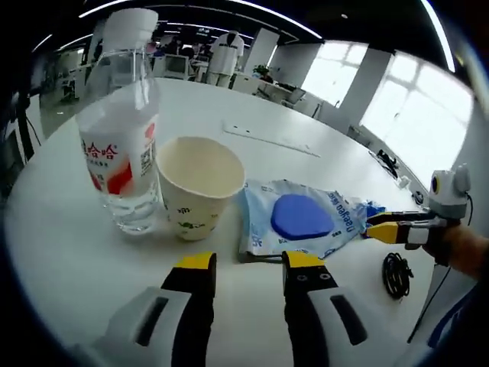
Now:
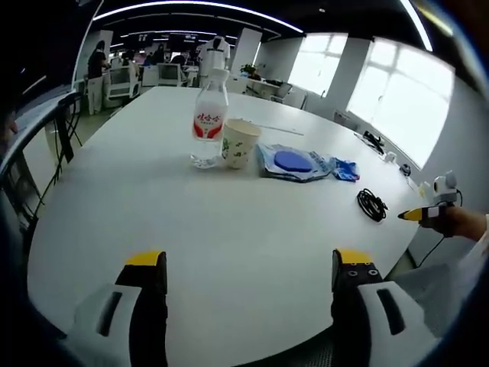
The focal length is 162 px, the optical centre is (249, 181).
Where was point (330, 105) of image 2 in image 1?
[343, 116]
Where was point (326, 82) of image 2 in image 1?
[341, 93]
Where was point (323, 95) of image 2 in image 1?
[337, 106]
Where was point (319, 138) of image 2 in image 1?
[338, 162]
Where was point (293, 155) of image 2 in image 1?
[306, 203]
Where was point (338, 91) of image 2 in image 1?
[352, 103]
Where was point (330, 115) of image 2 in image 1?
[344, 128]
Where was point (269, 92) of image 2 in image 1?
[280, 96]
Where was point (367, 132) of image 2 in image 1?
[381, 151]
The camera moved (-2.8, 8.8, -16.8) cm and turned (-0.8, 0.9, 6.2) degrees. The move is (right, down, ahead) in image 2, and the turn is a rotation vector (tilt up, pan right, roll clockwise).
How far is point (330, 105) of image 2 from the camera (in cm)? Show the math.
In image 1: (343, 116)
Lens distortion: too large to triangulate
Estimated depth ≈ 280.1 cm
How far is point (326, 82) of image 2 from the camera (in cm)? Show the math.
In image 1: (341, 93)
Lens distortion: too large to triangulate
Estimated depth ≈ 286.1 cm
